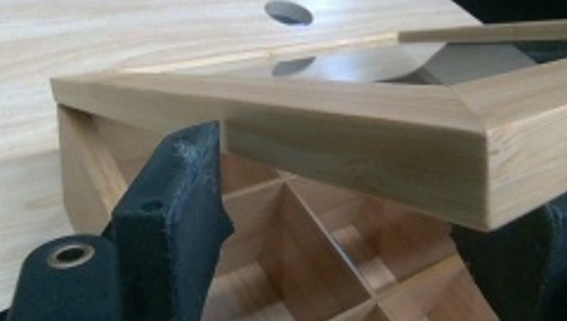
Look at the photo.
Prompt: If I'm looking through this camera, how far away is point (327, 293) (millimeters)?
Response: Its depth is about 234 mm.

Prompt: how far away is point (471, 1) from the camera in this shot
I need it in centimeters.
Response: Its depth is about 150.7 cm.

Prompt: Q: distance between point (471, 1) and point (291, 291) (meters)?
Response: approx 1.470 m

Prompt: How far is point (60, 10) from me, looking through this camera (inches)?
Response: It's about 16.7 in away.

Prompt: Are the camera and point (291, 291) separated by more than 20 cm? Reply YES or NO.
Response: YES

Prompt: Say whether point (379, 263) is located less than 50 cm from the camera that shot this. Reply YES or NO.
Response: YES

